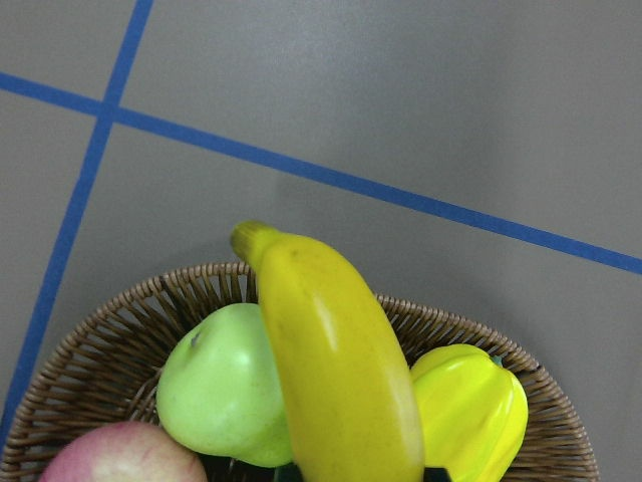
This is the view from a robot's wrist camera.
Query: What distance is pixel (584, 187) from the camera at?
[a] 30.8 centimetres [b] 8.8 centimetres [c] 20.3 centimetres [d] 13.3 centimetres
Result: [a]
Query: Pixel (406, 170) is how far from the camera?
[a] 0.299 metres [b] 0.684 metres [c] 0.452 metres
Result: [a]
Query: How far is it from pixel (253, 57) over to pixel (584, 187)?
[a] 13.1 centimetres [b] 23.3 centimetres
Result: [b]
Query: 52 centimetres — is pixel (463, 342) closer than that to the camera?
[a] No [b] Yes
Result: [b]
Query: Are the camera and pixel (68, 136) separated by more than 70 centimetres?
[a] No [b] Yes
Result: [a]
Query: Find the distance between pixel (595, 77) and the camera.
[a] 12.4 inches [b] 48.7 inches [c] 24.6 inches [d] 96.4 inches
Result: [a]
